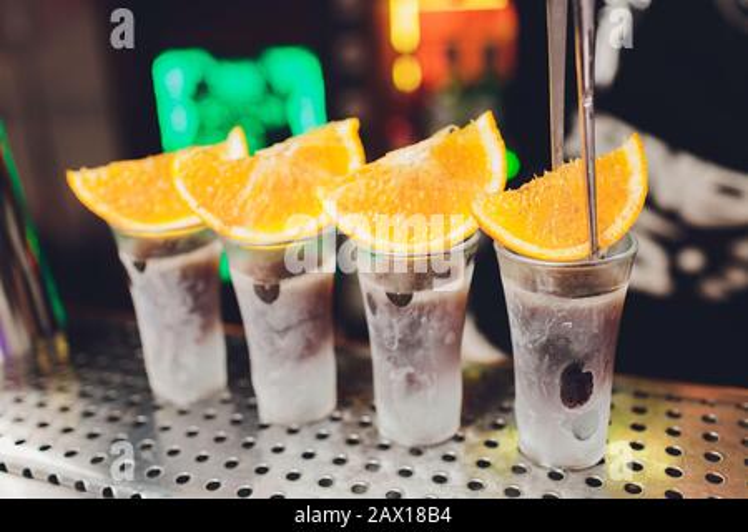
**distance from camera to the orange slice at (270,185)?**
44.4 centimetres

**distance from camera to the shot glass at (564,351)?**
41.8 centimetres

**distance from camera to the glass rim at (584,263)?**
40.2 centimetres

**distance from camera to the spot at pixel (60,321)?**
55.6 centimetres

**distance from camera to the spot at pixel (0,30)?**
61.7 centimetres

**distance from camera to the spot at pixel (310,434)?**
45.9 centimetres

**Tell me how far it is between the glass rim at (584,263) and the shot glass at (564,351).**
3.5 centimetres

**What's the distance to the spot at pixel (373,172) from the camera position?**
43.0 centimetres

